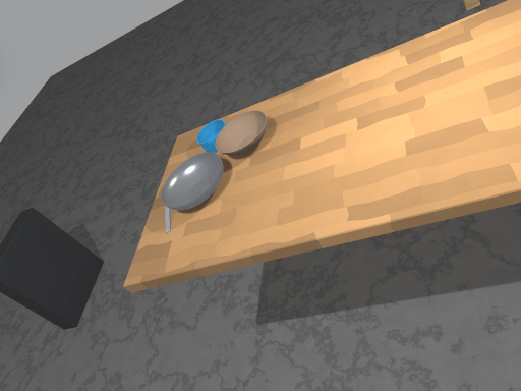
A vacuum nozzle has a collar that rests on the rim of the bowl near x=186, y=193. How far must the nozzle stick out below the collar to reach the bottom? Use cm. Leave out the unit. 4
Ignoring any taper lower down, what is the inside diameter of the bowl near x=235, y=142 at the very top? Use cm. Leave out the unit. 14
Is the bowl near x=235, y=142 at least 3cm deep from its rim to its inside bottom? Yes.
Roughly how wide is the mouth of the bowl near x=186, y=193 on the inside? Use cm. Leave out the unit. 17
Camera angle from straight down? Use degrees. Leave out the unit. 53
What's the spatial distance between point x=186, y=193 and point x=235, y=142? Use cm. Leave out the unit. 18
